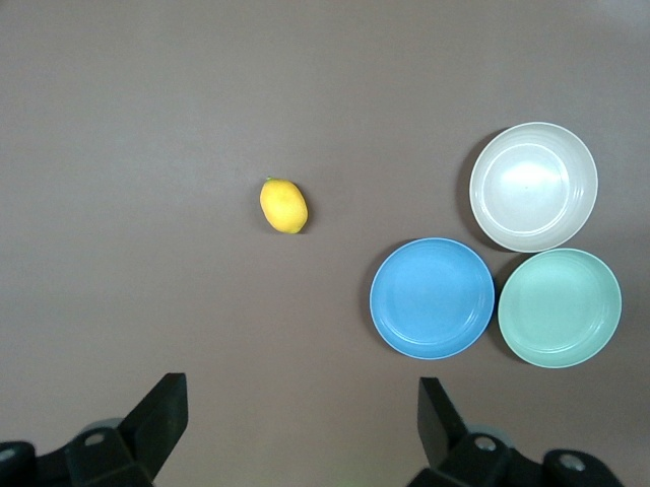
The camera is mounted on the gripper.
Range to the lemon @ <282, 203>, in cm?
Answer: about 55.7 cm
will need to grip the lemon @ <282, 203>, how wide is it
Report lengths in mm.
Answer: about 64 mm
